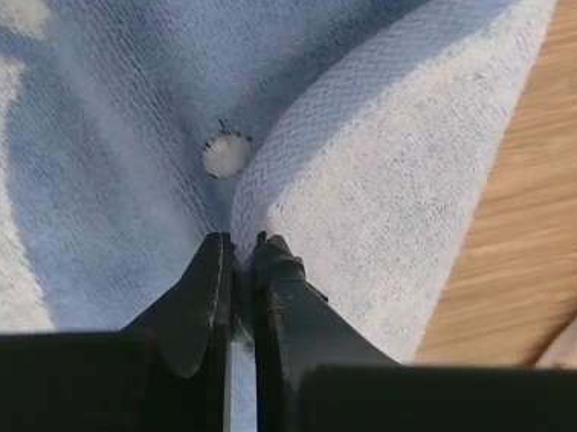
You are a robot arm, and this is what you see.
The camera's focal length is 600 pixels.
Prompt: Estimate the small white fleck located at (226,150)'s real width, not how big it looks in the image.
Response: 13mm.

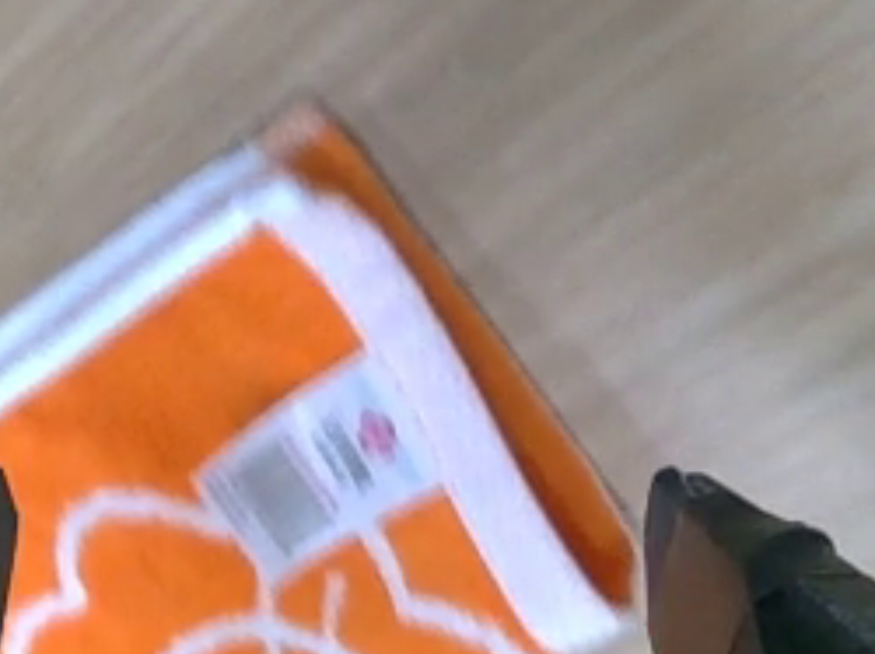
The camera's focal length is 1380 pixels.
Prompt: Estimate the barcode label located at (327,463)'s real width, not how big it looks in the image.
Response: 31mm.

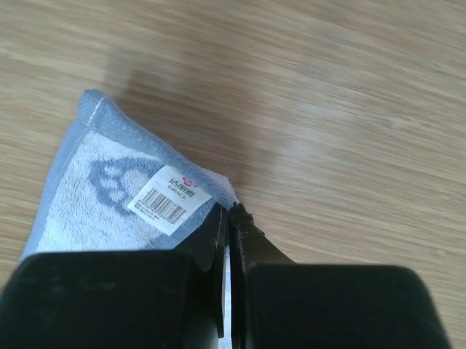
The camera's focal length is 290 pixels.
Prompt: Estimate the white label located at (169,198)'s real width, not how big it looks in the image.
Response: 27mm.

